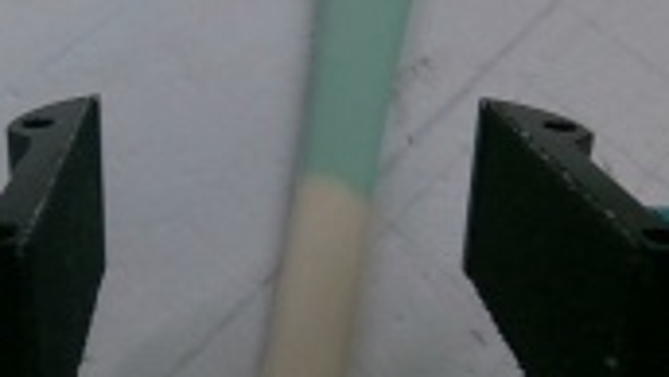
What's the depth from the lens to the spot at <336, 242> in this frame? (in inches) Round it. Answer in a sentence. The distance between the lens and the spot at <336, 242> is 5 inches.
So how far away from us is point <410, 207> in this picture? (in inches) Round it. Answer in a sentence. Relative to the camera, point <410, 207> sits at a depth of 5 inches.
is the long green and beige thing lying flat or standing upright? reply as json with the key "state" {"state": "lying flat"}
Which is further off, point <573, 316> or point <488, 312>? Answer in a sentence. Between point <573, 316> and point <488, 312>, the greater distance from the camera belongs to point <488, 312>.
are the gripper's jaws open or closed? they're open
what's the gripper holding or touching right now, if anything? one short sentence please it isn't holding anything.
